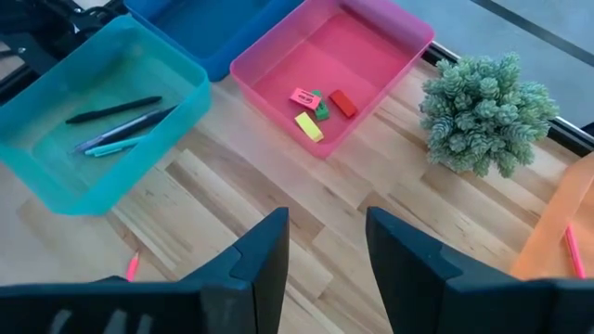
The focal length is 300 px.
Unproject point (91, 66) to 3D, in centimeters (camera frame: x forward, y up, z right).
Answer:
(46.1, 15.7, -32.8)

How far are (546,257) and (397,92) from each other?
0.29 m

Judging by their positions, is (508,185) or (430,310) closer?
(430,310)

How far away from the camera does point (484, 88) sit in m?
0.33

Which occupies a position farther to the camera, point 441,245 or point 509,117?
point 509,117

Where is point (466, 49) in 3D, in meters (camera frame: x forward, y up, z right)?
(1.577, 0.625, 0.863)

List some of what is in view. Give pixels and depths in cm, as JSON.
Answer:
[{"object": "erasers", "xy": [319, 103], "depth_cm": 46.0}]

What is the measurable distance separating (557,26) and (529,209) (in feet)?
5.98

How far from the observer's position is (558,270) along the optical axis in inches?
15.42

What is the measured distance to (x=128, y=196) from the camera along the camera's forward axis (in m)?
0.42

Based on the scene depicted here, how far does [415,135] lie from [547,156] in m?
0.20

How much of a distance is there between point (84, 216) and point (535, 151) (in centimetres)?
66.2

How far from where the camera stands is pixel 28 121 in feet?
1.44

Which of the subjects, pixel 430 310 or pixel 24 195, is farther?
pixel 24 195

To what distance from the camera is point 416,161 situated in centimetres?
44.2

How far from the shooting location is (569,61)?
5.108 feet

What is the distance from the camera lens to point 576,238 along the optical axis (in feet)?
1.33

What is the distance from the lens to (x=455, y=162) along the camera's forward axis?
36.0 centimetres
